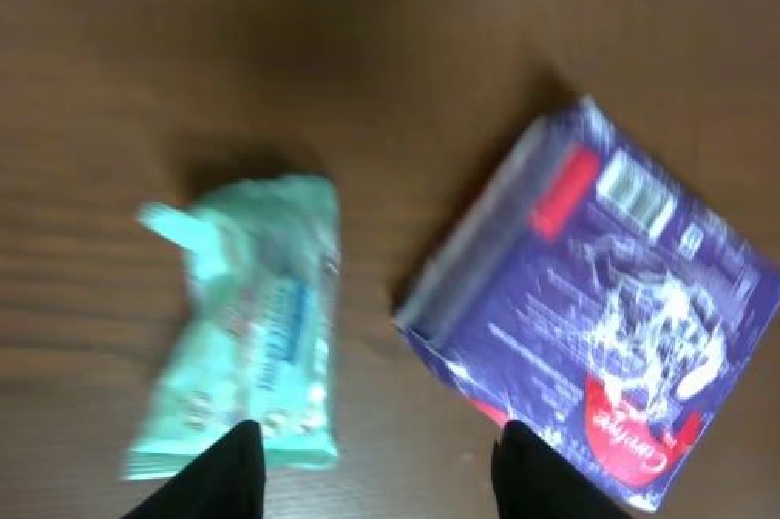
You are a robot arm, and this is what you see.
The purple packet at (595, 300) is located 125 millimetres from the end effector's fingertips.
The green packet at (247, 371) sits 104 millimetres from the gripper's fingertips.
